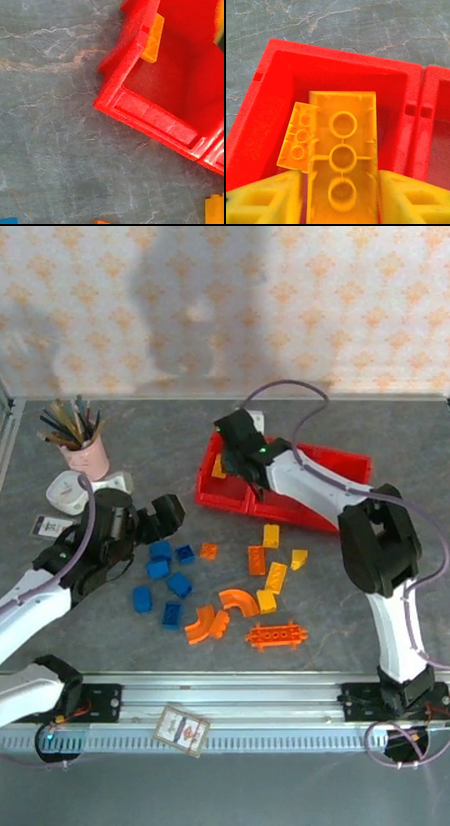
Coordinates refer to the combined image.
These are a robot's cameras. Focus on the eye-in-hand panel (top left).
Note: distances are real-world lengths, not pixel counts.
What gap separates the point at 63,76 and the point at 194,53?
0.587 ft

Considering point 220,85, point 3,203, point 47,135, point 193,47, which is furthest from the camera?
point 193,47

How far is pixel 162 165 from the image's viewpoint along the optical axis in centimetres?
32.7

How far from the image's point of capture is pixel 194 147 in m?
0.30

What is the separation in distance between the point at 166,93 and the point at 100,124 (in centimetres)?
9.6

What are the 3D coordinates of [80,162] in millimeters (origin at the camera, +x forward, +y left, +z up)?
(281, 28, -43)

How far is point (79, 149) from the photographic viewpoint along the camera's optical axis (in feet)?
0.93

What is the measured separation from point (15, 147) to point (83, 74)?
99 mm

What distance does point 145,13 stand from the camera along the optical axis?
0.27m

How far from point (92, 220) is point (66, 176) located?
0.04 metres

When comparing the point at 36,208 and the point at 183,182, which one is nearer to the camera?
the point at 36,208

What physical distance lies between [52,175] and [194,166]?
0.16 m

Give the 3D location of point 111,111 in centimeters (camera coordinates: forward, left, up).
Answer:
(27.7, 0.1, 0.1)

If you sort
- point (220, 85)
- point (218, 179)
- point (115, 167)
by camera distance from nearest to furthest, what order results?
point (115, 167), point (220, 85), point (218, 179)

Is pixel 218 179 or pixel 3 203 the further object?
pixel 218 179

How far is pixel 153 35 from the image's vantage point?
0.34 meters

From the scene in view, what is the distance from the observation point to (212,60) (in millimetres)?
355

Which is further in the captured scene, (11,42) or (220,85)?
(220,85)

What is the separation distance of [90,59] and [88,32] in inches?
1.26

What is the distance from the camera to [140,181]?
1.007ft

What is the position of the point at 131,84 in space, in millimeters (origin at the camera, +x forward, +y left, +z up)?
(337, -21, 29)

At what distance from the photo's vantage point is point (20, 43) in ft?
0.95

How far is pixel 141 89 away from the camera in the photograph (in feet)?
1.12
